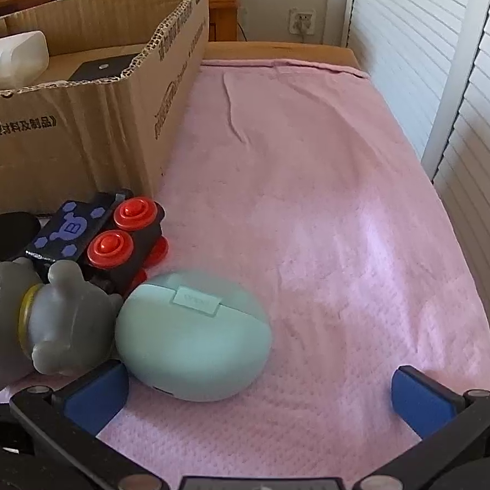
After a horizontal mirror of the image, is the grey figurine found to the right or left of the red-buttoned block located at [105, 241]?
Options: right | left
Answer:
right
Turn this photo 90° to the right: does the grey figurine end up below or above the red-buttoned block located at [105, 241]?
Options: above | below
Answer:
above
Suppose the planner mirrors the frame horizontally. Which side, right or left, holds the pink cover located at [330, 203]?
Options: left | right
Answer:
left
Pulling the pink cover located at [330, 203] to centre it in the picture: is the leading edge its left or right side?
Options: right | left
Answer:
left
